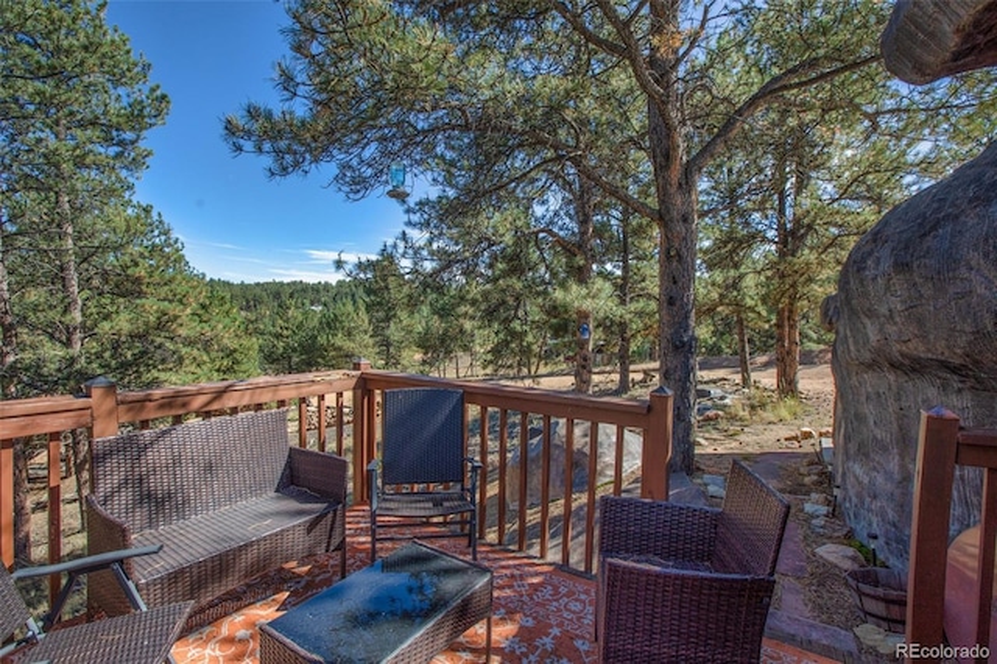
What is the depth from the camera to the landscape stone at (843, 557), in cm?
367.7
